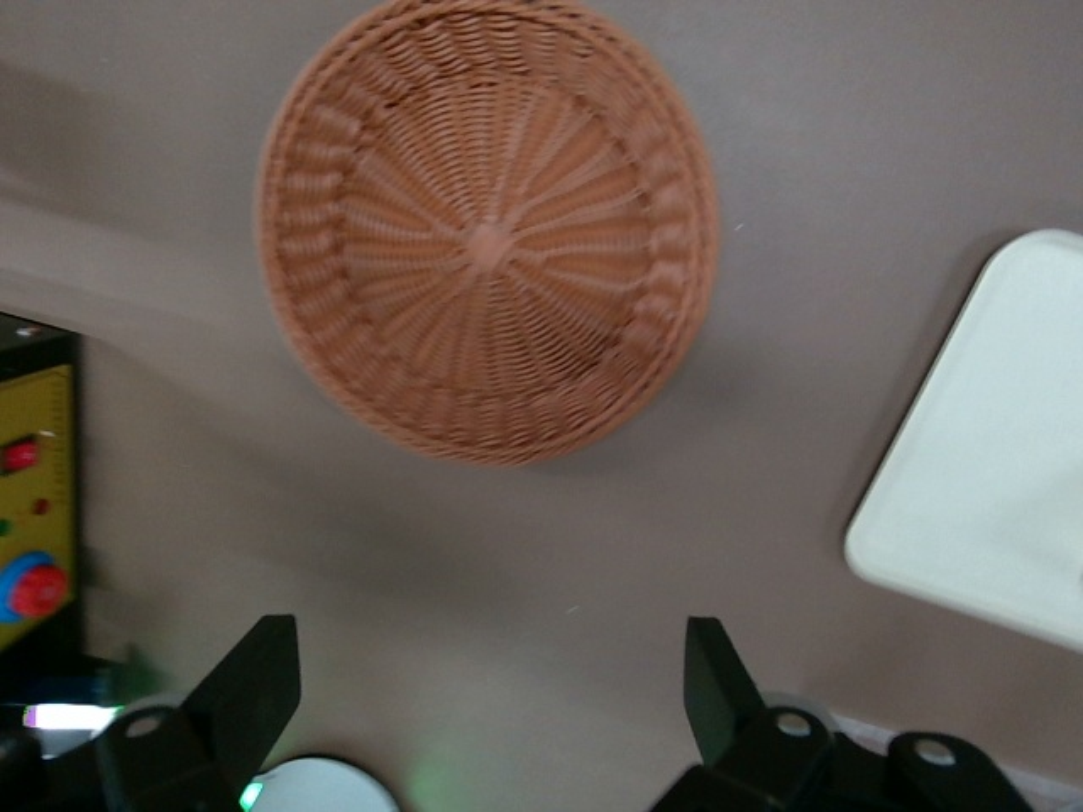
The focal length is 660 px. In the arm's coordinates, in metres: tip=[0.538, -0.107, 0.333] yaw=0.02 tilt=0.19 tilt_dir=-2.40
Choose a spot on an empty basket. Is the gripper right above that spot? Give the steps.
Empty basket: at (488, 229)
Going straight down, the gripper lands at: (589, 359)
Offset right in the image ≈ -0.070 m
Offset up in the image ≈ 0.090 m
Image right, in the arm's axes = (cos(yaw), sin(yaw)) = (cos(0.02), sin(0.02)) = (1.000, 0.020)
Image up, in the arm's axes = (-sin(yaw), cos(yaw)) = (-0.020, 1.000)
Move = offset right × image right + offset up × image up = -0.070 × (1.000, 0.020) + 0.090 × (-0.020, 1.000) = (-0.072, 0.089) m
New position = tip + move = (0.538, -0.107) + (-0.072, 0.089) = (0.466, -0.018) m
Length of the move = √((-0.072)² + 0.089²) = 0.114 m
Lined up (within 0.02 m)? 0.114 ≥ 0.02, so no
